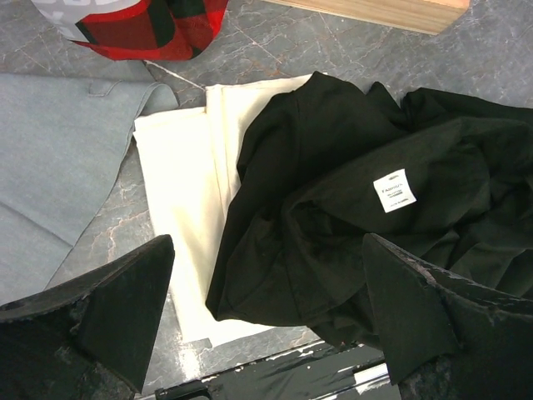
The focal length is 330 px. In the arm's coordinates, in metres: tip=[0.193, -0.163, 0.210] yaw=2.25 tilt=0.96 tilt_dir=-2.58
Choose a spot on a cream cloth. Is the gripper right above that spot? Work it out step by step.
Cream cloth: at (189, 147)
Spot straight below the gripper: (240, 232)
Offset right in the picture: about -0.048 m
Offset up in the picture: about 0.082 m
Picture right, in the arm's axes = (cos(yaw), sin(yaw)) = (cos(2.25), sin(2.25)) = (-0.628, 0.778)
Picture up, in the arm's axes = (-sin(yaw), cos(yaw)) = (-0.778, -0.628)
Move = offset right * picture right + offset up * picture up = -0.048 * (-0.628, 0.778) + 0.082 * (-0.778, -0.628) = (-0.034, -0.089) m
Goal = tip + move = (0.193, -0.163) + (-0.034, -0.089) = (0.159, -0.252) m
Length of the move = sqrt((-0.034)^2 + (-0.089)^2) = 0.095 m
Lined up (within 0.02 m)? 0.095 >= 0.02, so no
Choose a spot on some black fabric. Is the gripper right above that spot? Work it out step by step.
Black fabric: at (325, 139)
Spot straight below the gripper: (240, 232)
Offset right in the picture: about 0.075 m
Offset up in the picture: about 0.083 m
Picture right, in the arm's axes = (cos(yaw), sin(yaw)) = (cos(2.25), sin(2.25)) = (-0.628, 0.778)
Picture up, in the arm's axes = (-sin(yaw), cos(yaw)) = (-0.778, -0.628)
Move = offset right * picture right + offset up * picture up = 0.075 * (-0.628, 0.778) + 0.083 * (-0.778, -0.628) = (-0.112, 0.006) m
Goal = tip + move = (0.193, -0.163) + (-0.112, 0.006) = (0.081, -0.157) m
Length of the move = sqrt((-0.112)^2 + 0.006^2) = 0.112 m
Lined up (within 0.02 m)? 0.112 >= 0.02, so no
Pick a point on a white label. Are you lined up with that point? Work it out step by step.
White label: at (393, 189)
Spot straight below the gripper: (240, 232)
Offset right in the picture: about 0.135 m
Offset up in the picture: about 0.037 m
Picture right, in the arm's axes = (cos(yaw), sin(yaw)) = (cos(2.25), sin(2.25)) = (-0.628, 0.778)
Picture up, in the arm's axes = (-sin(yaw), cos(yaw)) = (-0.778, -0.628)
Move = offset right * picture right + offset up * picture up = 0.135 * (-0.628, 0.778) + 0.037 * (-0.778, -0.628) = (-0.114, 0.082) m
Goal = tip + move = (0.193, -0.163) + (-0.114, 0.082) = (0.079, -0.081) m
Length of the move = sqrt((-0.114)^2 + 0.082^2) = 0.140 m
Lined up (within 0.02 m)? 0.140 >= 0.02, so no
